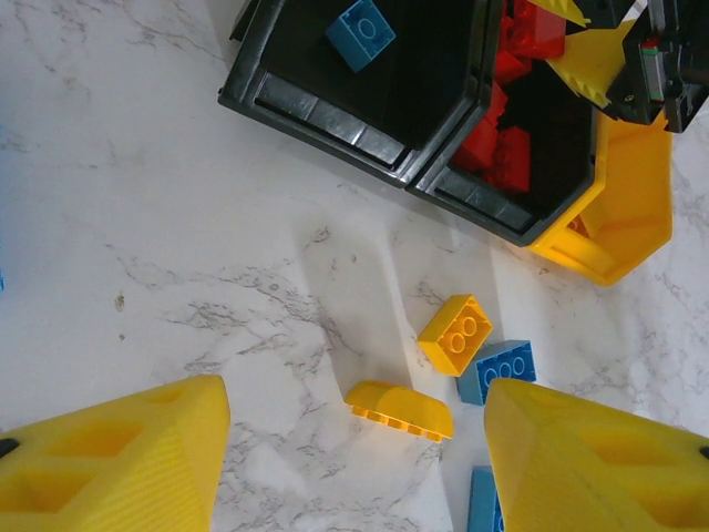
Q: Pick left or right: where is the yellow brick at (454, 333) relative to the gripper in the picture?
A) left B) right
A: B) right
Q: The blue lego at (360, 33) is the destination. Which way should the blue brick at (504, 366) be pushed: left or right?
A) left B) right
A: A) left
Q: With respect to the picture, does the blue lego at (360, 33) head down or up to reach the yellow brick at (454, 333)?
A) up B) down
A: B) down
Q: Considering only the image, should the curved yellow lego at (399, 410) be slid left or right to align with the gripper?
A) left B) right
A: A) left
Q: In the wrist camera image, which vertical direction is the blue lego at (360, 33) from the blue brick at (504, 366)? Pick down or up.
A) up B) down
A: A) up
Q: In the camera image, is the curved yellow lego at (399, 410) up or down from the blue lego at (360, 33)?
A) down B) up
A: A) down
